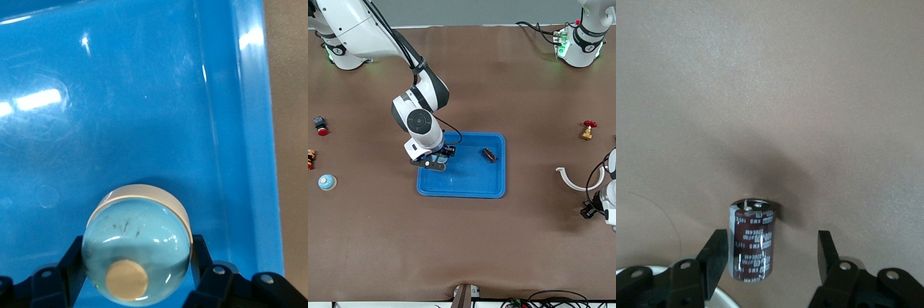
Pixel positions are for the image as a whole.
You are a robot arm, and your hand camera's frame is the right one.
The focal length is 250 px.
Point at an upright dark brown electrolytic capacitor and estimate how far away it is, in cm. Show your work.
Pixel: (750, 240)
Opposite edges: (748, 282), (753, 198)
Apparent size = √((753 − 748)² + (282 − 198)²) = 84 px
Physical size ≈ 5.3 cm
Distance = focal length × physical size ÷ apparent size = 250 × 5.3 ÷ 84 = 15.8 cm
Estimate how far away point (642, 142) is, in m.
0.172
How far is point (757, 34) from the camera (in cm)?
16.0
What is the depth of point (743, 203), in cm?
16.7
